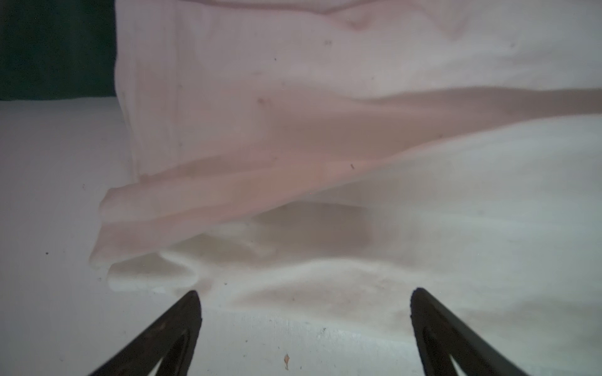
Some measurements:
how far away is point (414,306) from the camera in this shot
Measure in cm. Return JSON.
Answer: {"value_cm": 9.3}
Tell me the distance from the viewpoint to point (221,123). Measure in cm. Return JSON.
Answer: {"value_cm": 13.5}
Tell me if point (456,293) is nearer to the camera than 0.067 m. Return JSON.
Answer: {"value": false}
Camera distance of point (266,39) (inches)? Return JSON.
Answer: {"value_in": 4.9}
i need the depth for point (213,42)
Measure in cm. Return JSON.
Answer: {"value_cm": 12.8}
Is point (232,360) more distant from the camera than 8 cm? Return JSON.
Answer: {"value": true}
